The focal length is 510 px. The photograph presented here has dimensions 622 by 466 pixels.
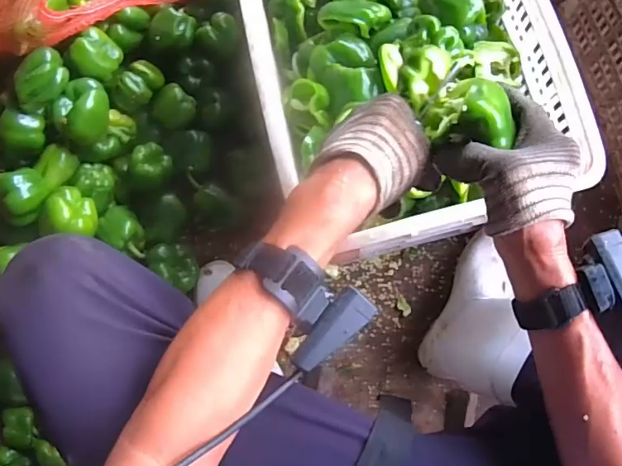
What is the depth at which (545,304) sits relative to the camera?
31.5cm

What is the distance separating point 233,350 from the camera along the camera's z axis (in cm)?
30.6

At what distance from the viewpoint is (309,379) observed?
2.387 feet

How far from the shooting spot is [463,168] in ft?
1.10

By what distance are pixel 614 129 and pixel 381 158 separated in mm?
601

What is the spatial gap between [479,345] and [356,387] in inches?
9.92

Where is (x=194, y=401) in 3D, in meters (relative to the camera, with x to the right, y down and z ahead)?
(-0.071, 0.101, 0.289)

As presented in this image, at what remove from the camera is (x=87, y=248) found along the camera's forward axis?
342 mm

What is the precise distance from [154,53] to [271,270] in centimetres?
54.4

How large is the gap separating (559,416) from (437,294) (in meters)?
0.44

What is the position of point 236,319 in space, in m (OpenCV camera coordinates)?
(-0.046, 0.053, 0.310)

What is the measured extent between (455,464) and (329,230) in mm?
211

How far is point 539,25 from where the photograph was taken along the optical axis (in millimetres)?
531

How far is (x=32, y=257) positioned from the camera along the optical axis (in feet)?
1.03

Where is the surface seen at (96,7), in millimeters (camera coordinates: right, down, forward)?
(-302, -319, 619)

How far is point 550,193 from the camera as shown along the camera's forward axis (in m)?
0.32

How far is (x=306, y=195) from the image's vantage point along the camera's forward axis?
0.35 meters
